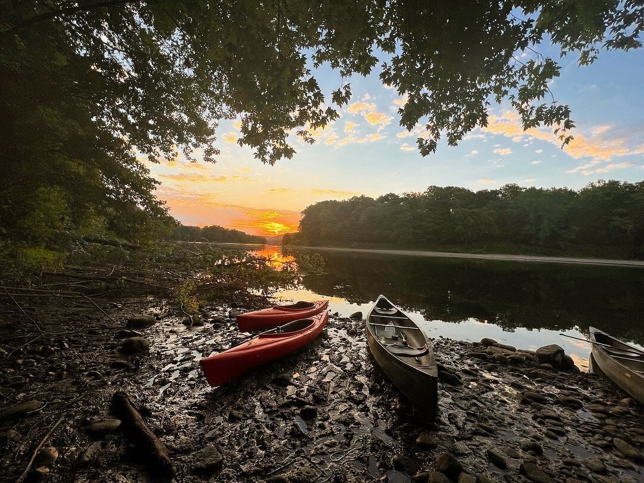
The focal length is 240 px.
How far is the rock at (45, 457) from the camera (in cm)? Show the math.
Edge pixels: (35, 457), (57, 457)
Real size: about 30.1 cm
Apparent size = 57 - 35 = 22 px
Depth = focal length * real size / apparent size = 240 * 30.1 / 22 = 328.4 cm
